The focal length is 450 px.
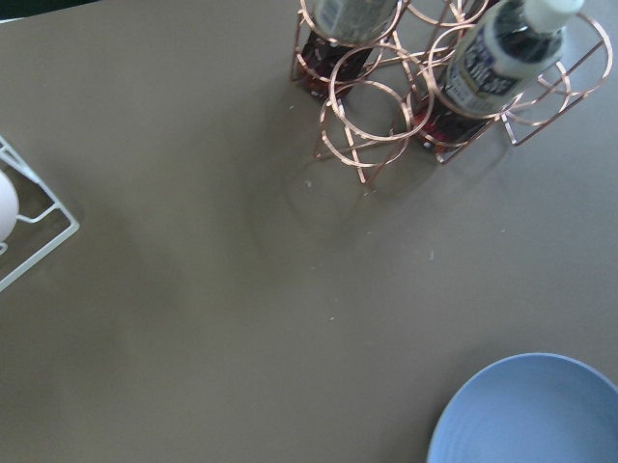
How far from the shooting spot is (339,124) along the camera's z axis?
47.9cm

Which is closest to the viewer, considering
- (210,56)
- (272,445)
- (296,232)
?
(272,445)

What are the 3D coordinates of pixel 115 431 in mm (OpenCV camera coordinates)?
(-169, 173, 391)

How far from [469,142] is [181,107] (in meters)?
0.291

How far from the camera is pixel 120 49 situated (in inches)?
18.45

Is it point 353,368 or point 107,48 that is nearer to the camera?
point 353,368

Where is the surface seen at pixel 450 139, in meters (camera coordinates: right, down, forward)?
(0.136, -0.092, 0.435)

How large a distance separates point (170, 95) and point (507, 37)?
32.1 cm

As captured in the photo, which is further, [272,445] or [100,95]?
[100,95]

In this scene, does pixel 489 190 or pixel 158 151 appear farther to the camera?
pixel 489 190

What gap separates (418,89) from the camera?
1.614 feet

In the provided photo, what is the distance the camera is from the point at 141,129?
0.453m

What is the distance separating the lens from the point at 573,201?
494 mm

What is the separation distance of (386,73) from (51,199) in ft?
1.209

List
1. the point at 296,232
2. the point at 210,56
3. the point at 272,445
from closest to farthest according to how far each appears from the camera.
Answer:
the point at 272,445 < the point at 296,232 < the point at 210,56

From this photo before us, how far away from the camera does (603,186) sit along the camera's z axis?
0.502 m

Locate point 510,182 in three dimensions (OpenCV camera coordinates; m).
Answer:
(0.219, -0.056, 0.489)

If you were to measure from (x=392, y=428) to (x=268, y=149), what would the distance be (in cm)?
29.9

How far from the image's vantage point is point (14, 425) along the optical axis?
1.257 ft

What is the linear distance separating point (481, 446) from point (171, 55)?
1.638 feet

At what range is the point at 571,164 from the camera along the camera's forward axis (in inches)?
19.81

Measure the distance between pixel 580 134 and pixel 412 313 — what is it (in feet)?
0.959

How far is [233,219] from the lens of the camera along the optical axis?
0.445 m
